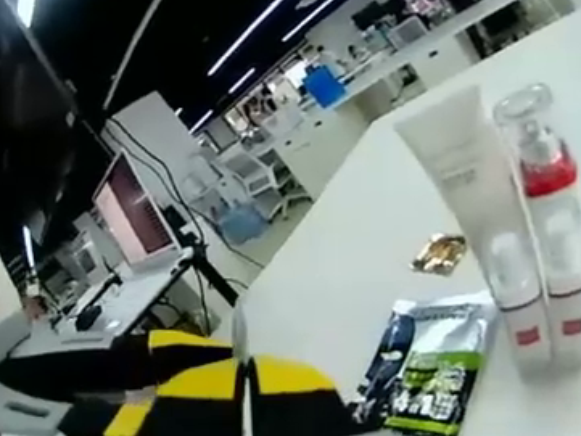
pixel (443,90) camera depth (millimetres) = 891
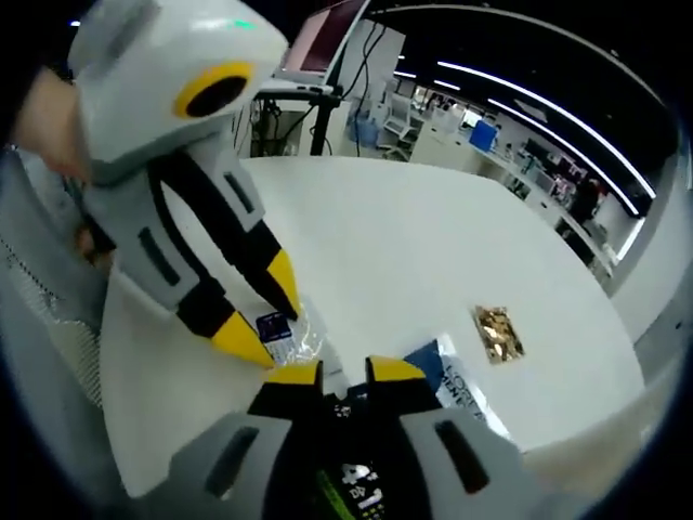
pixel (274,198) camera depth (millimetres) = 260
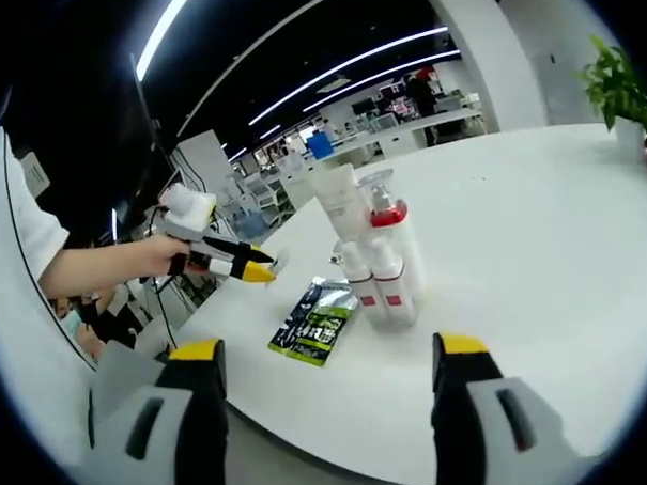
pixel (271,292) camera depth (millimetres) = 458
